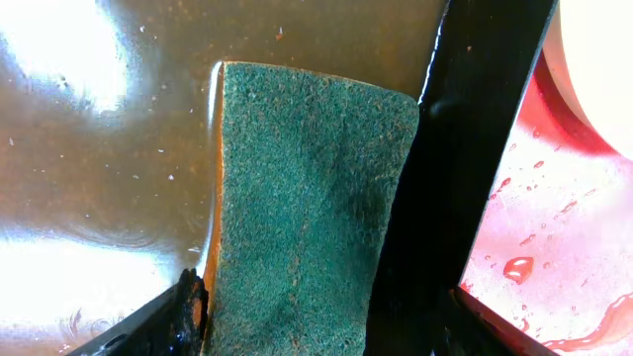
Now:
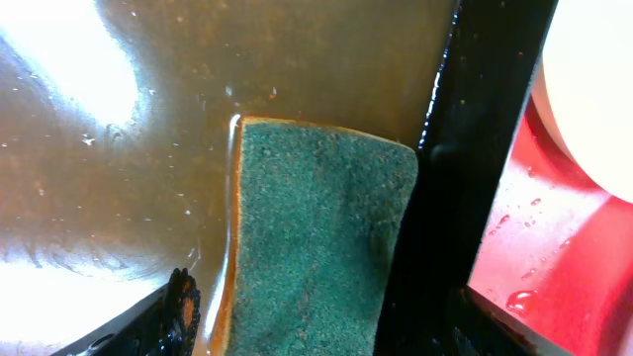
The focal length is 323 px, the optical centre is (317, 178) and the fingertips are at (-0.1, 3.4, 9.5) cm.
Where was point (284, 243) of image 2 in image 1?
[273, 200]
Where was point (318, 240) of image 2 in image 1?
[310, 199]
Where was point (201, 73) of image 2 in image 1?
[176, 13]
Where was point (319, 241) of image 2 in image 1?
[311, 200]
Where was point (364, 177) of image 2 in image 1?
[360, 127]
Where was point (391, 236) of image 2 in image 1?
[388, 193]
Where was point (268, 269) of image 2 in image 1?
[256, 228]
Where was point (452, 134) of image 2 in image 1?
[455, 87]
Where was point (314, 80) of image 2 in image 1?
[307, 21]
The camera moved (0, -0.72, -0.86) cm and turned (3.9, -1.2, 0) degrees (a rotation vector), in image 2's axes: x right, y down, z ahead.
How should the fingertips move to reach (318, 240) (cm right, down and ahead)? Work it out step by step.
Match in image 1: (310, 199)
Lens distortion: small
Corrected for the turn = (310, 199) rotated by (-3.9, 1.2, 0) degrees = (317, 221)
Shift in y = 221 - 240 = -19 px
Pixels from centre = 221 - 178 = 43 px
Depth = (focal length * move down - pixels from centre * move ahead) / shift = (323 * (-0.72) - 43 * (-0.86)) / (-19) = (-232.56 - (-36.98)) / (-19) = -195.58 / (-19) = 10.3 cm
Right of the camera = (x - centre x) * depth / focal length = (318 - 317) * 10.3 / 323 = 0.0 cm
Down from the camera = (y - centre y) * depth / focal length = (240 - 178) * 10.3 / 323 = 2.0 cm
From the fingertips = (right, down, depth) - fingertips = (0.0, 2.0, 10.3) - (-0.1, 3.4, 9.5) = (0.1, -1.4, 0.8) cm
Would the fingertips close on that exact spot? maybe
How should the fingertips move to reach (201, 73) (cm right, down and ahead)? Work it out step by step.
Match in image 1: (176, 13)
Lens distortion: small
Corrected for the turn = (176, 13) rotated by (-3.9, 1.2, 0) degrees = (188, 41)
Shift in y = 41 - 73 = -32 px
Pixels from centre = 41 - 178 = -137 px
Depth = (focal length * move down - pixels from centre * move ahead) / shift = (323 * (-0.72) - (-137) * (-0.86)) / (-32) = (-232.56 - 117.82) / (-32) = -350.38 / (-32) = 10.9 cm
Right of the camera = (x - centre x) * depth / focal length = (201 - 317) * 10.9 / 323 = -3.9 cm
Down from the camera = (y - centre y) * depth / focal length = (73 - 178) * 10.9 / 323 = -3.5 cm
From the fingertips = (right, down, depth) - fingertips = (-3.9, -3.5, 10.9) - (-0.1, 3.4, 9.5) = (-3.8, -6.9, 1.4) cm
Would the fingertips close on that exact spot? no
